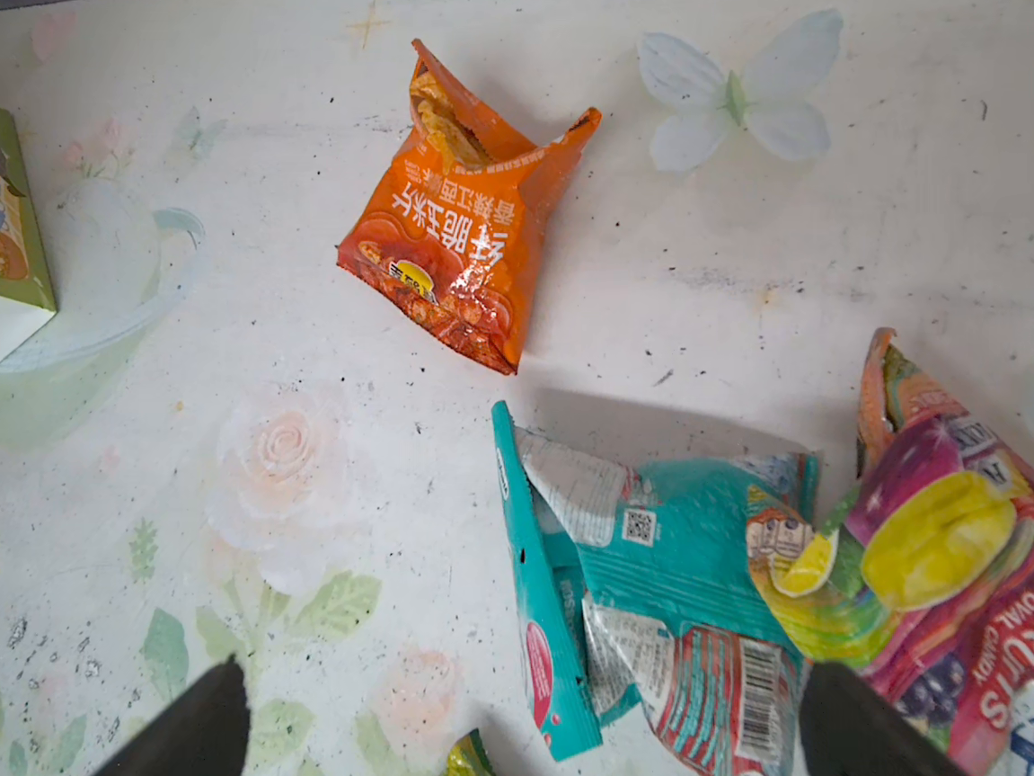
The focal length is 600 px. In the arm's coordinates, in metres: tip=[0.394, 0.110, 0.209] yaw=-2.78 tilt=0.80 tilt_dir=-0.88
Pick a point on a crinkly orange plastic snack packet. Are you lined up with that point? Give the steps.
Crinkly orange plastic snack packet: pixel (443, 247)
Spot straight below the gripper: (636, 607)
Gap right in the picture ≈ -0.090 m
Gap up in the picture ≈ 0.150 m
Picture right, in the arm's axes = (cos(yaw), sin(yaw)) = (cos(-2.78), sin(-2.78)) = (-0.935, -0.354)
Picture up, in the arm's axes = (-sin(yaw), cos(yaw)) = (0.354, -0.935)
Move = gap right · picture right + gap up · picture up = -0.090 · (-0.935, -0.354) + 0.150 · (0.354, -0.935) = (0.137, -0.108) m
Target = tip + move = (0.394, 0.110) + (0.137, -0.108) = (0.531, 0.002) m
Length of the move = √(0.137² + (-0.108)²) = 0.174 m
Lined up (within 0.02 m)? 0.174 ≥ 0.02, so no
